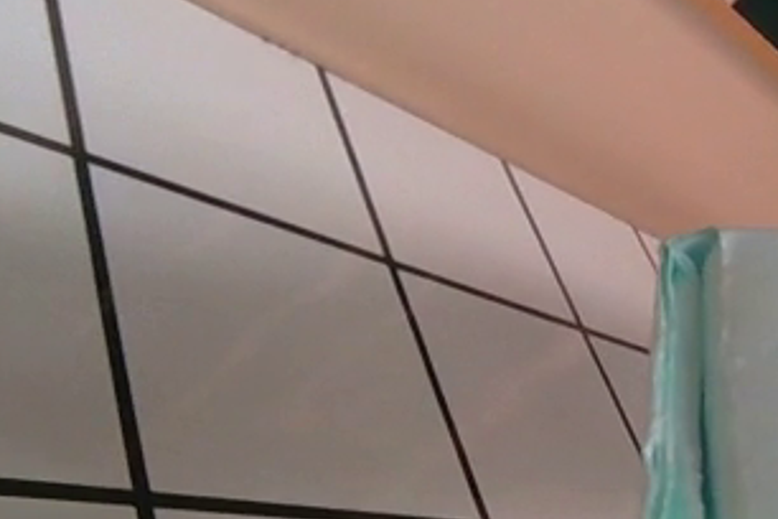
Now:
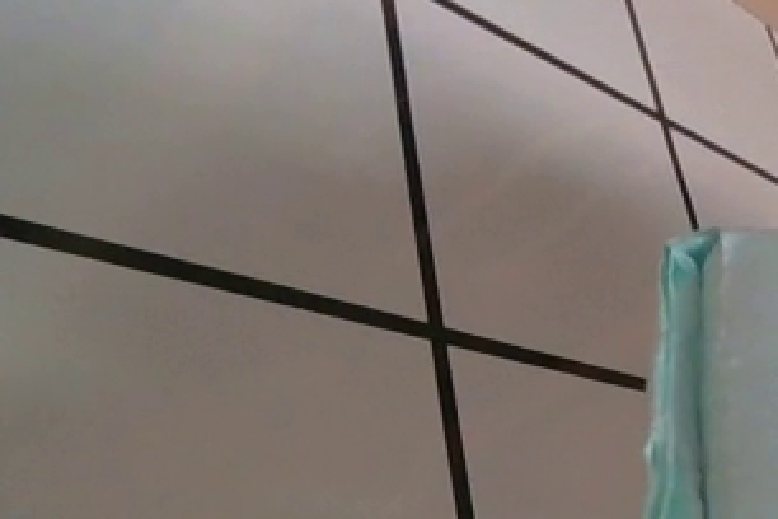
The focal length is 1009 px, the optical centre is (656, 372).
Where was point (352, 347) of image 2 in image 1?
out of view
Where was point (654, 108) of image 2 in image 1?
[381, 252]
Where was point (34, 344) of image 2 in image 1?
out of view
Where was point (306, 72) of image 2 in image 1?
out of view
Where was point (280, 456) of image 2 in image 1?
out of view
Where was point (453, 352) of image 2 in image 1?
[161, 514]
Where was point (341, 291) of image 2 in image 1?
[33, 470]
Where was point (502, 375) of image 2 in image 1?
out of view
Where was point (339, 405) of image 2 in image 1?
out of view
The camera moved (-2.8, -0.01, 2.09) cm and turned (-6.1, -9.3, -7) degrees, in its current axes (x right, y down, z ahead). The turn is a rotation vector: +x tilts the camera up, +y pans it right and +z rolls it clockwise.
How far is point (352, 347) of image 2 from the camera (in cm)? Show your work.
Same point in image 1: out of view, so can't triangulate
Estimated depth: about 17.7 cm
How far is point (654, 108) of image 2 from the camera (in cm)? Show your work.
Same point in image 1: (381, 252)
Lens distortion: small
With the camera's turn undone = (381, 252) rotated by (6.1, 9.3, 7) degrees = (570, 124)
Parallax in x = 570 - 654 = -84 px
Pixels from centre = 570 - 656 = -86 px
Depth = (focal length * move right - pixels from centre * move ahead) / parallax = (1009 * (-2.8) - (-86) * 2.09) / (-84) = (-2825.2 - (-179.74)) / (-84) = -2645.46 / (-84) = 31.5 cm
